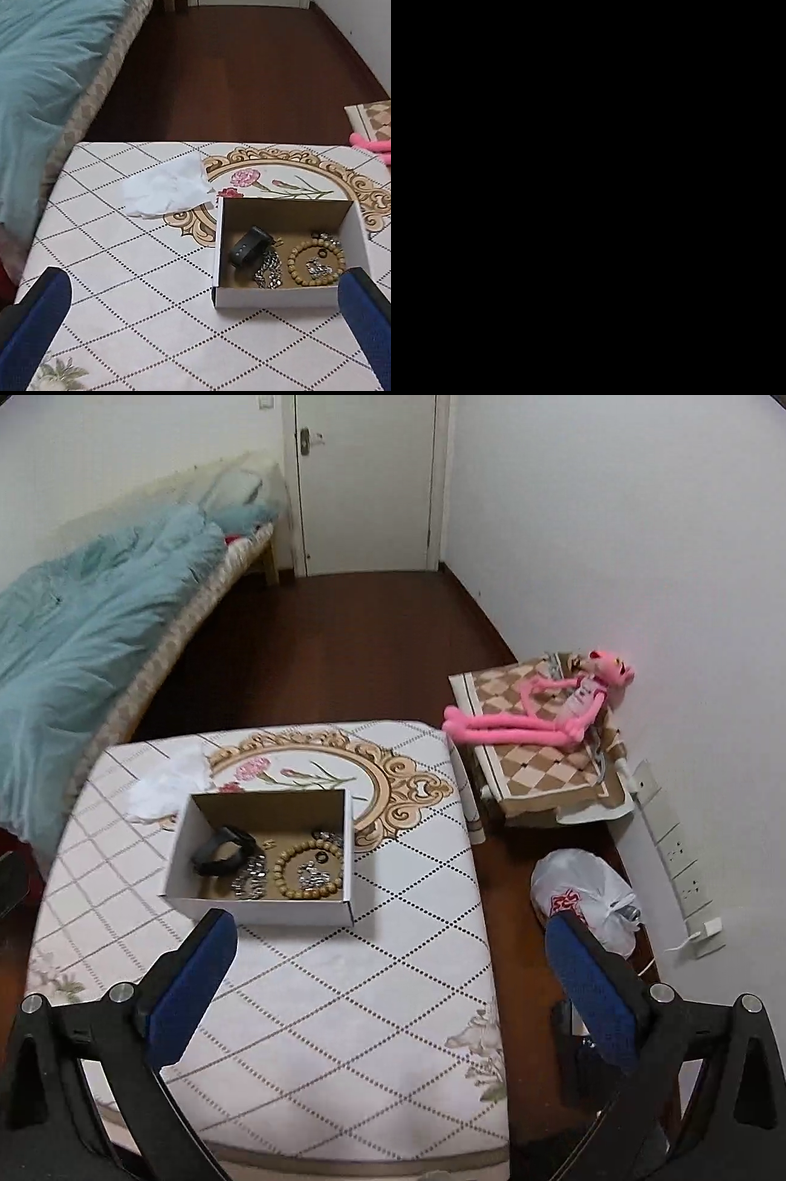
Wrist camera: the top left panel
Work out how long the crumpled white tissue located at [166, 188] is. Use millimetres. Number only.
131
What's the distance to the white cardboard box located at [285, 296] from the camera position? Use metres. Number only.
0.328
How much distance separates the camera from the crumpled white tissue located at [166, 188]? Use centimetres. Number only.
48.5
